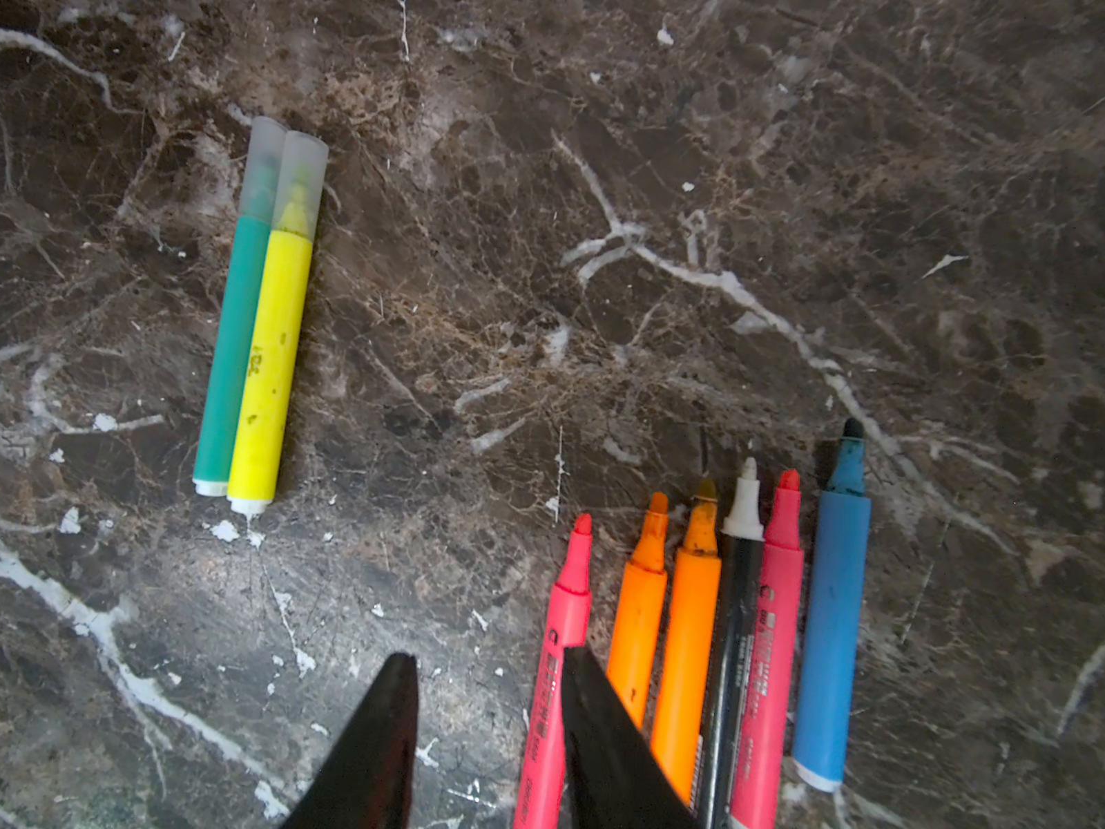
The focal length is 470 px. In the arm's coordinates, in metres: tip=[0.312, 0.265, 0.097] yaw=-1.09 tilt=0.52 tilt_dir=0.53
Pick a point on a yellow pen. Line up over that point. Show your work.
Yellow pen: at (268, 358)
Spot straight below the gripper: (497, 566)
Gap right in the picture ≈ -0.084 m
Gap up in the picture ≈ 0.073 m
Picture right, in the arm's axes = (cos(yaw), sin(yaw)) = (cos(-1.09), sin(-1.09)) = (0.462, -0.887)
Picture up, in the arm's axes = (-sin(yaw), cos(yaw)) = (0.887, 0.462)
Move = gap right × picture right + gap up × picture up = -0.084 × (0.462, -0.887) + 0.073 × (0.887, 0.462) = (0.026, 0.108) m
New position = tip + move = (0.312, 0.265) + (0.026, 0.108) = (0.338, 0.373) m
Length of the move = √(0.026² + 0.108²) = 0.111 m
Lined up before moving (within 0.02 m)? 0.111 ≥ 0.02, so no
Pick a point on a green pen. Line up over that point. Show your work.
Green pen: at (228, 344)
Spot straight below the gripper: (497, 566)
Gap right in the picture ≈ -0.100 m
Gap up in the picture ≈ 0.078 m
Picture right, in the arm's axes = (cos(yaw), sin(yaw)) = (cos(-1.09), sin(-1.09)) = (0.462, -0.887)
Picture up, in the arm's axes = (-sin(yaw), cos(yaw)) = (0.887, 0.462)
Move = gap right × picture right + gap up × picture up = -0.100 × (0.462, -0.887) + 0.078 × (0.887, 0.462) = (0.023, 0.125) m
New position = tip + move = (0.312, 0.265) + (0.023, 0.125) = (0.335, 0.390) m
Length of the move = √(0.023² + 0.125²) = 0.127 m
Lined up before moving (within 0.02 m)? 0.127 ≥ 0.02, so no
